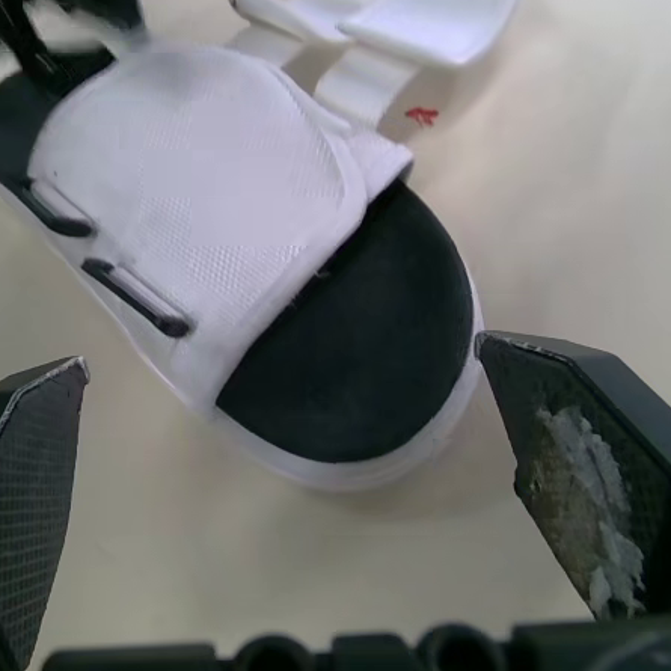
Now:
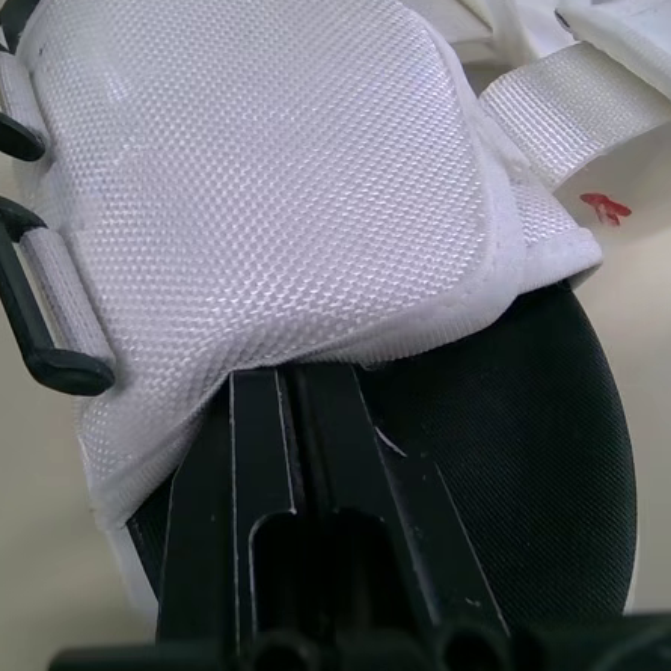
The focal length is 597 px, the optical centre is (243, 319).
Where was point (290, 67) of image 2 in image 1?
[217, 131]
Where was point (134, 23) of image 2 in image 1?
[121, 138]
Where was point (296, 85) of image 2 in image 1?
[225, 140]
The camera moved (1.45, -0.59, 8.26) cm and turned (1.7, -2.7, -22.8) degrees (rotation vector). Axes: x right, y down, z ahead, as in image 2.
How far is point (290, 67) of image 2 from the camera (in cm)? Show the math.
In image 1: (217, 131)
Lens distortion: small
With the camera's turn undone = (217, 131) rotated by (-1.7, 2.7, 22.8) degrees = (315, 160)
Parallax in y = 160 - 67 = 93 px
Pixels from centre = 160 - 319 = -159 px
Depth = (focal length * move down - pixels from centre * move ahead) / parallax = (597 * (-0.59) - (-159) * 8.26) / 93 = (-352.23 - (-1313.34)) / 93 = 961.11 / 93 = 10.3 cm
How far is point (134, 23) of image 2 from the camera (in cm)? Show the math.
In image 1: (121, 138)
Lens distortion: small
With the camera's turn undone = (121, 138) rotated by (-1.7, 2.7, 22.8) degrees = (225, 131)
Parallax in y = 131 - 23 = 108 px
Pixels from centre = 131 - 319 = -188 px
Depth = (focal length * move down - pixels from centre * move ahead) / parallax = (597 * (-0.59) - (-188) * 8.26) / 108 = (-352.23 - (-1552.88)) / 108 = 1200.65 / 108 = 11.1 cm
